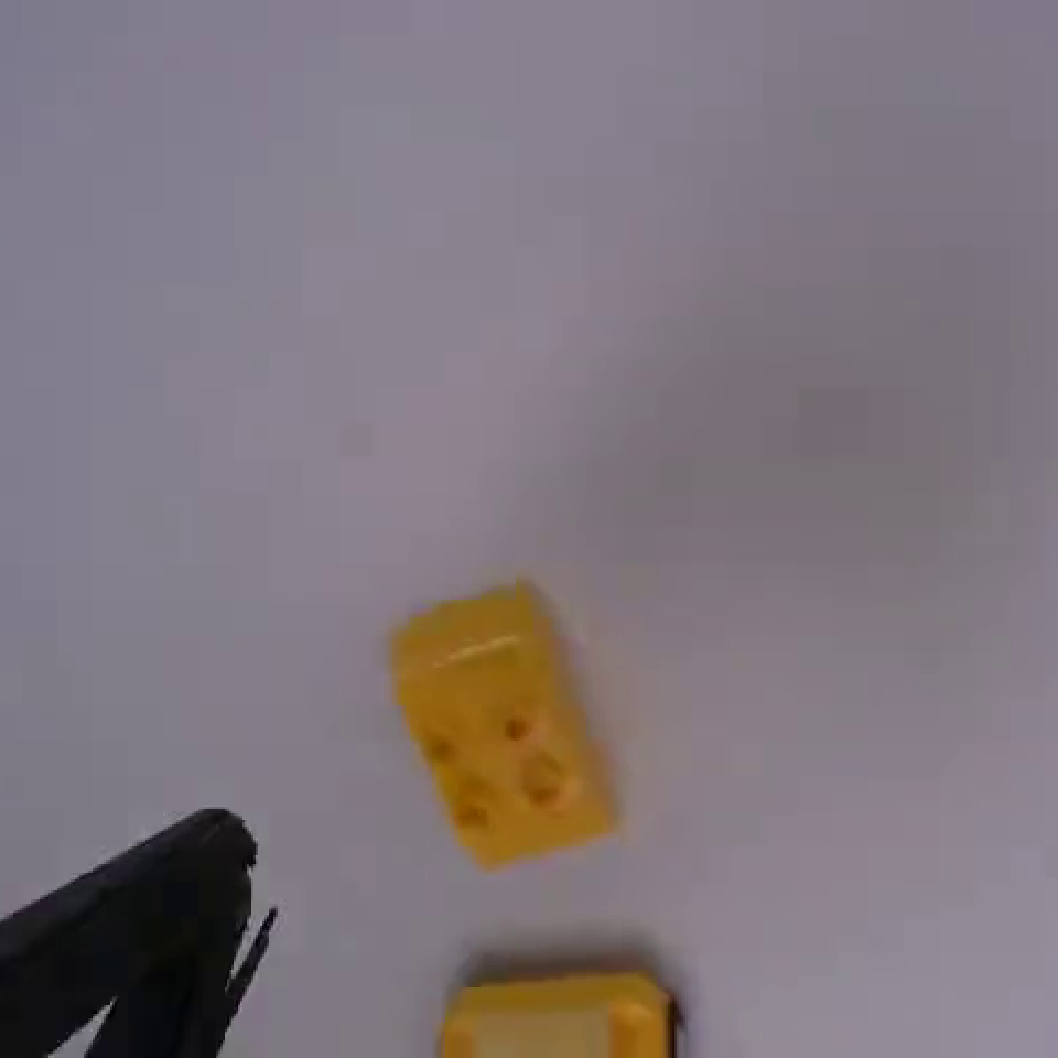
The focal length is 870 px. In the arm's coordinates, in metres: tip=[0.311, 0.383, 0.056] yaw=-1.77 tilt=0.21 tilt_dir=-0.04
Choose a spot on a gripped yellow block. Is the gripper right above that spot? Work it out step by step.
Gripped yellow block: at (488, 704)
Where the gripper would land: (681, 602)
Error right in the picture ≈ -0.039 m
Error up in the picture ≈ -0.016 m
Picture right, in the arm's axes = (cos(yaw), sin(yaw)) = (cos(-1.77), sin(-1.77)) = (-0.198, -0.980)
Picture up, in the arm's axes = (-sin(yaw), cos(yaw)) = (0.980, -0.198)
Move = error right * picture right + error up * picture up = -0.039 * (-0.198, -0.980) + (-0.016) * (0.980, -0.198) = (-0.008, 0.041) m
New position = tip + move = (0.311, 0.383) + (-0.008, 0.041) = (0.303, 0.424) m
Length of the move = sqrt((-0.008)^2 + 0.041^2) = 0.042 m
Lined up (within 0.02 m)? 0.042 >= 0.02, so no
